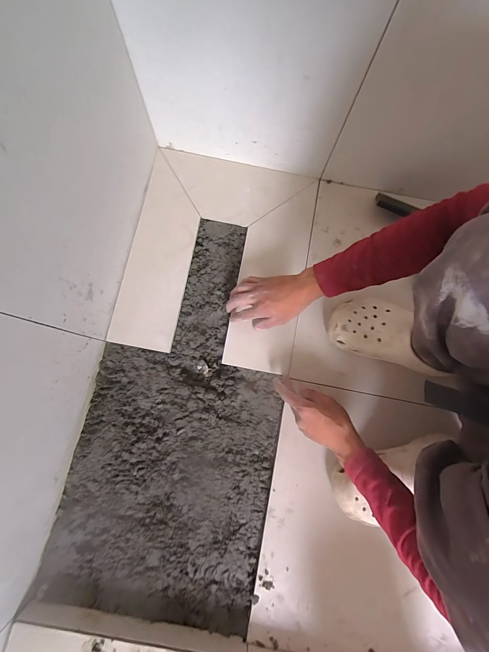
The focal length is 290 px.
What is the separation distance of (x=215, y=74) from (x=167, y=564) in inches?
31.31

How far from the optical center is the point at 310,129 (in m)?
0.518

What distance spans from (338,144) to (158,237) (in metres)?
0.386

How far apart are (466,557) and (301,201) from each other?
599 mm

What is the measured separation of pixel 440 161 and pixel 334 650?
0.859 m

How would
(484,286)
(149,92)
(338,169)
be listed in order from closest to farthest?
(484,286)
(149,92)
(338,169)

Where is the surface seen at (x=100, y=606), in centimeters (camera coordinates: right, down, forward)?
(-23.6, 46.0, 48.1)

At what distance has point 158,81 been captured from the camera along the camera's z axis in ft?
1.539

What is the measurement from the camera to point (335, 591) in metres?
0.496

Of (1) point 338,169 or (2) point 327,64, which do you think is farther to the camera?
(1) point 338,169

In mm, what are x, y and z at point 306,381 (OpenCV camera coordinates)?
(118, 106, 559)

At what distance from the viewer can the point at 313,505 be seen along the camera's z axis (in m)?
0.516

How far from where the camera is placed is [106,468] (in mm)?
518

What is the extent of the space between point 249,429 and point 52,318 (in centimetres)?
36.8

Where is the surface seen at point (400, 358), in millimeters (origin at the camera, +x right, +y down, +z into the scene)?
(281, 59, 527)

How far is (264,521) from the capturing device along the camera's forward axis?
51.9 centimetres

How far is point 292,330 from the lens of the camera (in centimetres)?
57.1

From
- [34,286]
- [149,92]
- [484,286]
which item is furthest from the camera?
[149,92]

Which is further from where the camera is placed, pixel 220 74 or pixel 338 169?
pixel 338 169

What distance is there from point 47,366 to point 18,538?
0.259 m

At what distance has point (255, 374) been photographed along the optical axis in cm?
57.0

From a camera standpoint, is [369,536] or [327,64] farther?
[369,536]

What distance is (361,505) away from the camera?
47.3 cm
